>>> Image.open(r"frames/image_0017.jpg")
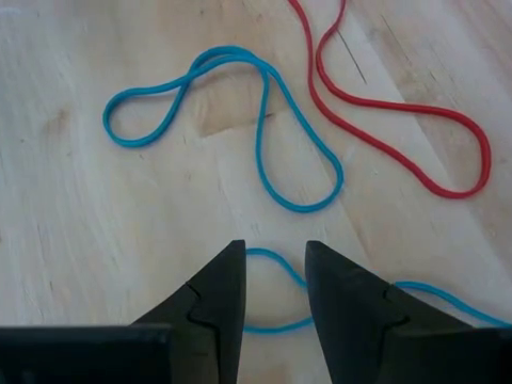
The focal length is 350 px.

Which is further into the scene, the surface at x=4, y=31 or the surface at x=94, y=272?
surface at x=4, y=31
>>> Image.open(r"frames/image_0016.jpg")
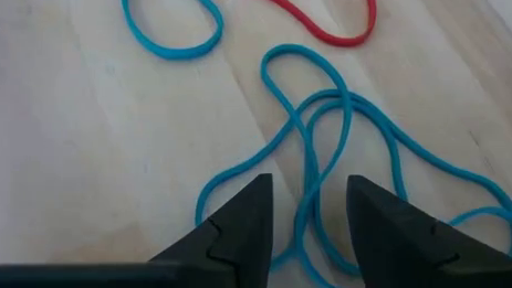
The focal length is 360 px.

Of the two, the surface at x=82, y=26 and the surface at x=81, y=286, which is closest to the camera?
surface at x=81, y=286
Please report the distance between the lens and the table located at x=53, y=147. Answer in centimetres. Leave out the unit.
10.5
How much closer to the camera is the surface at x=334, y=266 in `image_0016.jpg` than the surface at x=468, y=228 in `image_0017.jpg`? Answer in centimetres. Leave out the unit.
3.1
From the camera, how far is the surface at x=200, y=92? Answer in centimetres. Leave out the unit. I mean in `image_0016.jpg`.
11.7
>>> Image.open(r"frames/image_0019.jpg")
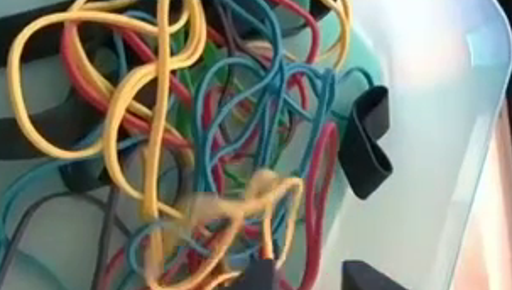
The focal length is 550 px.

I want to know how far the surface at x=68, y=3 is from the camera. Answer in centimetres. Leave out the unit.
18.5
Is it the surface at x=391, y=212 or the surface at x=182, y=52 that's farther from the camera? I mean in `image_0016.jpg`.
surface at x=182, y=52
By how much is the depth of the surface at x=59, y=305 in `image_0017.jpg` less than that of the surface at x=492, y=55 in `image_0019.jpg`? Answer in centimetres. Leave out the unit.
14.0
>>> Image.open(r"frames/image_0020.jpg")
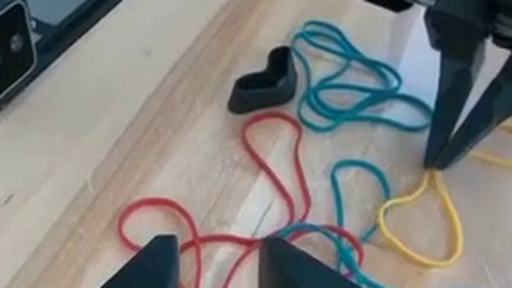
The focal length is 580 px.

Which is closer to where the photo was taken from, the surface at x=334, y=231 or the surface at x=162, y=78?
surface at x=334, y=231
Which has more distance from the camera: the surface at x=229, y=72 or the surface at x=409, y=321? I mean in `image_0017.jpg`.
surface at x=229, y=72
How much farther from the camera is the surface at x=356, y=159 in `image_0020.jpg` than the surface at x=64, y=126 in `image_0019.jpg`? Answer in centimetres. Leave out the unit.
16.0
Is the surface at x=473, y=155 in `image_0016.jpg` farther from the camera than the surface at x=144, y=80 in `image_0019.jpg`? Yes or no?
no
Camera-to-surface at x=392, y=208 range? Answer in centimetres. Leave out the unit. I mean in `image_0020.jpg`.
29.8
